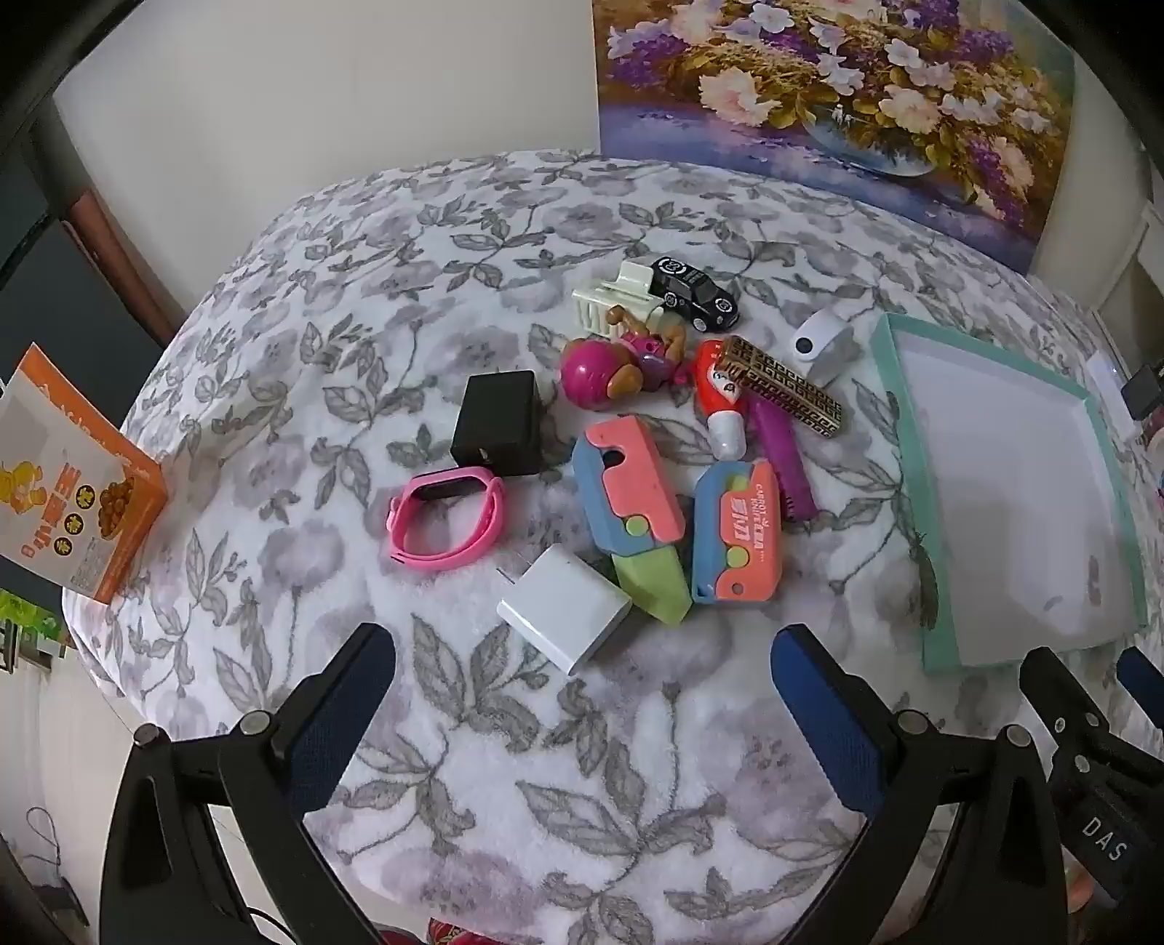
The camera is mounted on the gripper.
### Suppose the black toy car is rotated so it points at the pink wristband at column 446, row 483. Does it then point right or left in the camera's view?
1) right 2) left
2

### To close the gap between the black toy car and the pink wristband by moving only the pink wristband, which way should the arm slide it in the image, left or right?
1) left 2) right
2

